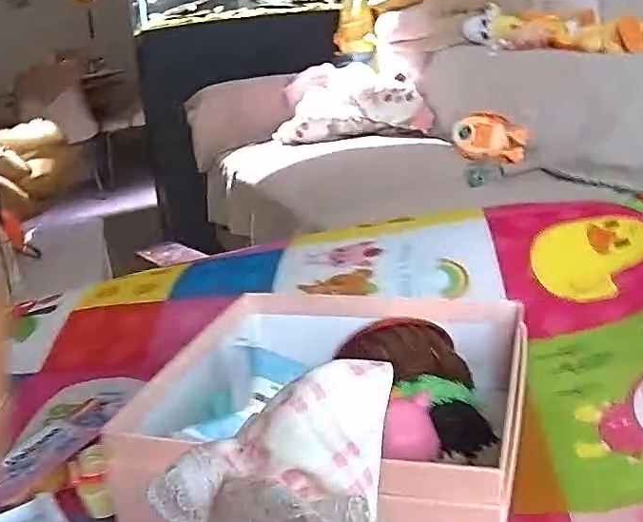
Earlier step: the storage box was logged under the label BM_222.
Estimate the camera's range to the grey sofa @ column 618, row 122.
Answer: roughly 133.9 centimeters
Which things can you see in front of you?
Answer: I can see an open pink box with assorted items in it, a colourful patterned mat, a sofa, and several toys.
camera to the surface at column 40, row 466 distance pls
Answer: roughly 38.9 centimeters
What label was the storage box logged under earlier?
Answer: The storage box was logged under the label BM_222.
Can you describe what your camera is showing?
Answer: An open pink box holding assorted items sits on a brightly coloured patterned mat, with a sunlit sofa and scattered toys behind it.
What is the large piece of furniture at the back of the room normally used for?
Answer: Sitting or lounging
